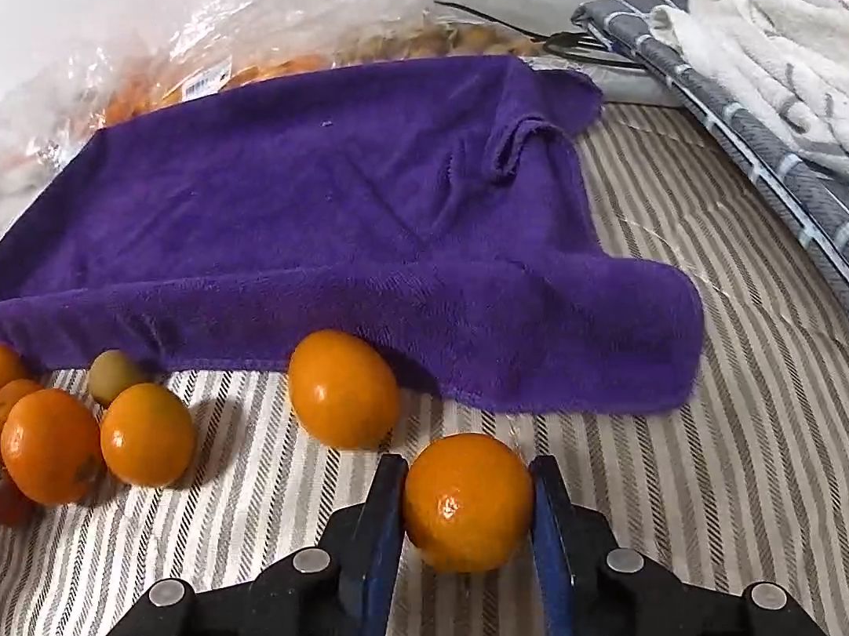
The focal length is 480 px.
### Which one is more in the foreground, the larger orange near (468, 490) or the white towel?
The larger orange is nearer.

### Find the distance between the larger orange near (468, 490) and the white towel near (813, 62).
Somewhere around 254 mm.

### Is the breadth of the larger orange near (468, 490) smaller than 40 mm? Yes or no?
yes

